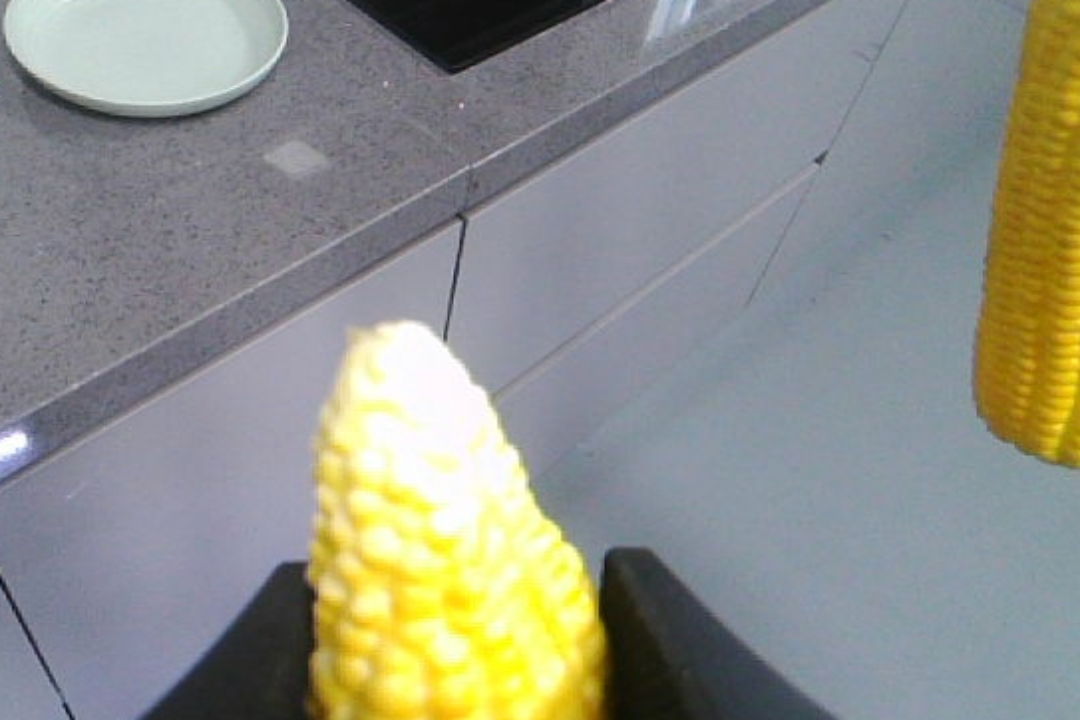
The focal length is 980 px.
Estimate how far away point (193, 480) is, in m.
0.78
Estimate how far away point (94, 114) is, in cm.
70.2
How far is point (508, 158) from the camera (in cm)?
75.5
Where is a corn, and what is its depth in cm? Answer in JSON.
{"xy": [452, 635], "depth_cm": 9.9}
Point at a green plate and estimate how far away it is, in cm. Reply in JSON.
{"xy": [150, 28], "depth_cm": 76.9}
